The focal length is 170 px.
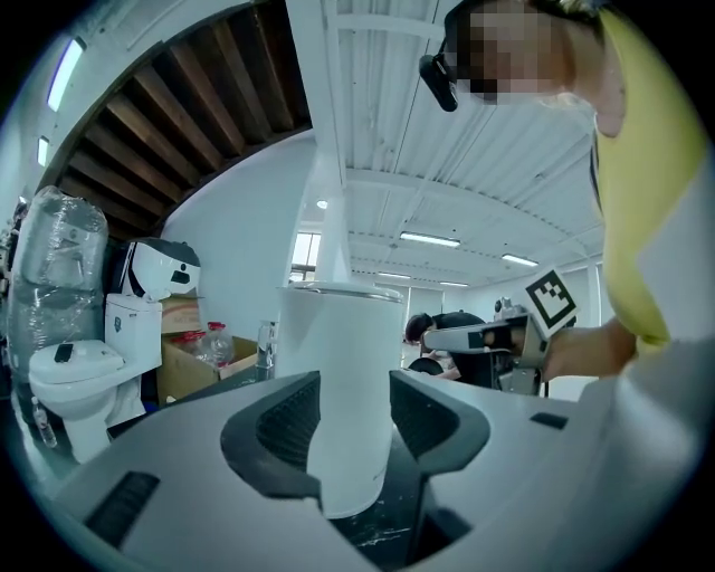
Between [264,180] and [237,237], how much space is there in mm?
620

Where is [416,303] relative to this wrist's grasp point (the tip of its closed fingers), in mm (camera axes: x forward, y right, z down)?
(5341, 1991, 458)

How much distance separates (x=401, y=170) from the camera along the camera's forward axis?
194.6 centimetres

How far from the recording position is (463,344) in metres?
0.18

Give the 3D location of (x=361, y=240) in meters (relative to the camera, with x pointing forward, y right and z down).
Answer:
(3.967, 0.122, -1.139)

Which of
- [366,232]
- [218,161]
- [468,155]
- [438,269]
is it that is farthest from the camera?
[438,269]

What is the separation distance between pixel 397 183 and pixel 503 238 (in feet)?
9.07

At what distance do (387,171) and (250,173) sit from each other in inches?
65.95

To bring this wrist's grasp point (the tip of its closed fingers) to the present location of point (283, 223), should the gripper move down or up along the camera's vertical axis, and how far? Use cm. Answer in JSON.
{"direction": "up", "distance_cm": 58.0}

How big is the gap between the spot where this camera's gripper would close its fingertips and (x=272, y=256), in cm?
133.8

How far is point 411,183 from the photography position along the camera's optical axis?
199.3 centimetres

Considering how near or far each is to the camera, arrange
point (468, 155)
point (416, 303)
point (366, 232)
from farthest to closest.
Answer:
1. point (416, 303)
2. point (366, 232)
3. point (468, 155)

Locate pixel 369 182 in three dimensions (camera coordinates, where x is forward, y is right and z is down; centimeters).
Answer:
(200.8, 17.0, -139.0)

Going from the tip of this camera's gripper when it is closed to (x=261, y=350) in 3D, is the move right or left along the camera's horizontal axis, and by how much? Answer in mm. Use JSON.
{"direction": "left", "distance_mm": 331}

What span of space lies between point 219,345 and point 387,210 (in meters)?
3.08

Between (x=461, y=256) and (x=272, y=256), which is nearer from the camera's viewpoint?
(x=272, y=256)

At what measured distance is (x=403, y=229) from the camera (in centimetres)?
341.3

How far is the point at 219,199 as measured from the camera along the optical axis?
4.282ft

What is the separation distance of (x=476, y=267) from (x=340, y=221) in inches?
166.23

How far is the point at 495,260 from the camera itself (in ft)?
12.23

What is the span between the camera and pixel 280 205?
130.0cm

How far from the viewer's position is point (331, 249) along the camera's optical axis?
7.092 ft

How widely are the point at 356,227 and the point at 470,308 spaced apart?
4.73 m

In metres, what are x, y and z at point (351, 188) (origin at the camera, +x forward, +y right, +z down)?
(2.433, -0.078, -1.576)

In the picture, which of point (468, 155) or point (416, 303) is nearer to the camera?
point (468, 155)

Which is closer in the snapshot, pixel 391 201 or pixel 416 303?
pixel 391 201

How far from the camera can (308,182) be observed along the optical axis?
139.5 centimetres
